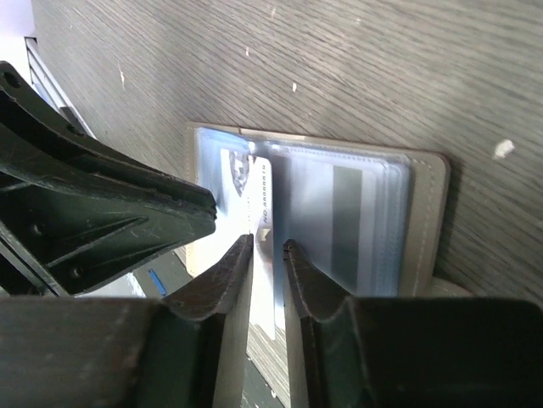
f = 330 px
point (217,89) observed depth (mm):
178
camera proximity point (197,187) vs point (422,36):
point (422,36)
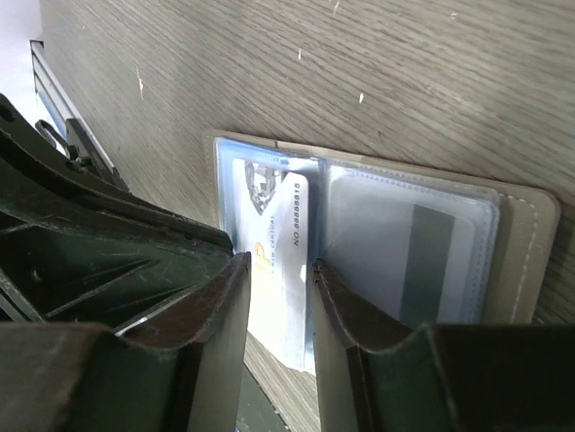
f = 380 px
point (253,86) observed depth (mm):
170
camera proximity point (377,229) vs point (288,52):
point (377,229)
